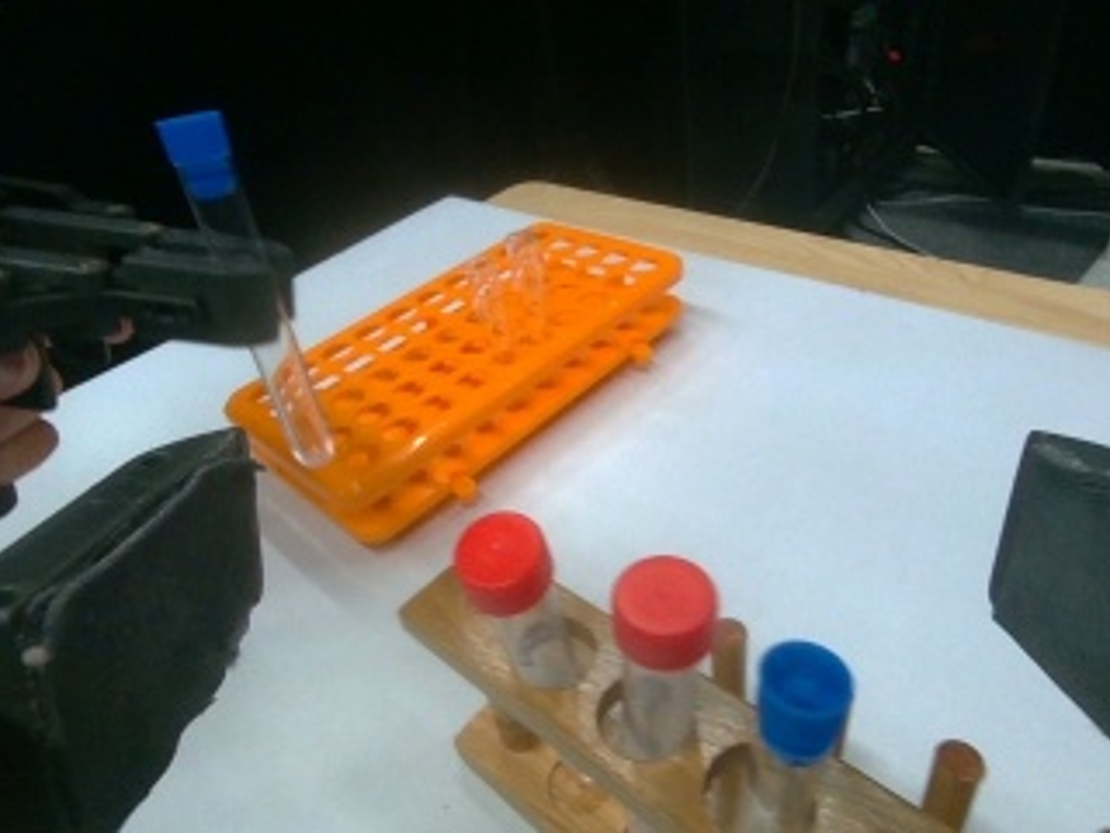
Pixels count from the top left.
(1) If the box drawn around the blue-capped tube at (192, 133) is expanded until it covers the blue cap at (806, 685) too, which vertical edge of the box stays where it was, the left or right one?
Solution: left
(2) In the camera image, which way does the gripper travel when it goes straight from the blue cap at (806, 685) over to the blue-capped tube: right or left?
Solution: left
